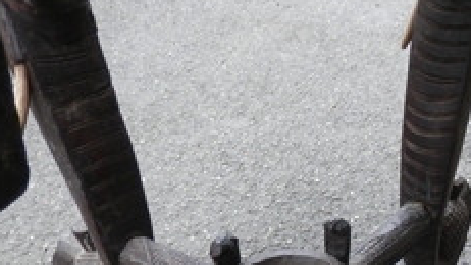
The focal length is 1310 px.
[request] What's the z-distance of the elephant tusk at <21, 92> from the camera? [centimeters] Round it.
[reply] around 110 cm
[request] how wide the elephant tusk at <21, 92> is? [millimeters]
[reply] around 14 mm
